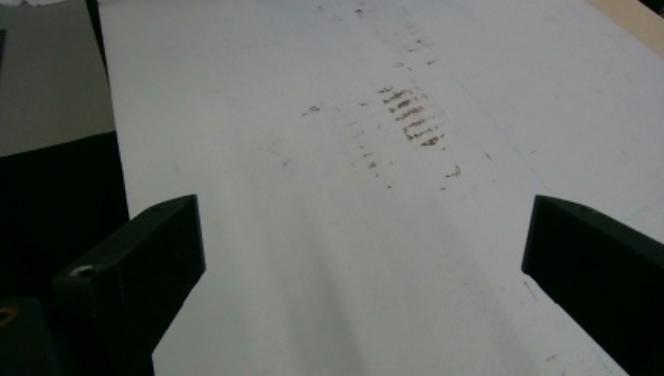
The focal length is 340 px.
**Question:** From this vantage point, how far off is point (433, 140)? I need it in centimeters. Tell me briefly.
**Answer:** Point (433, 140) lies at roughly 28.3 cm from the camera.

**Question:** closest to cam between point (331, 165) and point (318, 317)? Tell me briefly.
**Answer:** Of point (331, 165) and point (318, 317), the one in front from the camera's view is point (318, 317).

**Question:** Which one is more in the foreground, point (520, 224) or point (121, 312)? Tell me briefly.
**Answer:** From the camera's viewpoint, the closer of point (520, 224) and point (121, 312) is point (121, 312).

**Question:** depth of point (453, 119)
I need it in centimeters. Tell me briefly.
**Answer:** From the viewpoint of this photo, point (453, 119) is 29.3 cm away.

